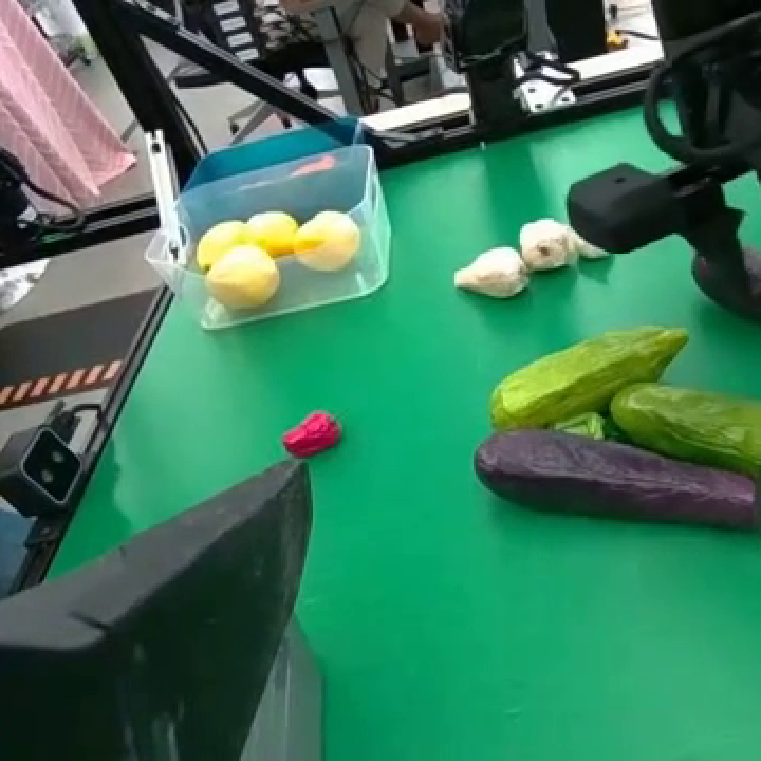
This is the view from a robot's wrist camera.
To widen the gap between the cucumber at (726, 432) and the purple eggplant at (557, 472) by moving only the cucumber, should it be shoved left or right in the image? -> right
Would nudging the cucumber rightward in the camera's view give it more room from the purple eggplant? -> yes
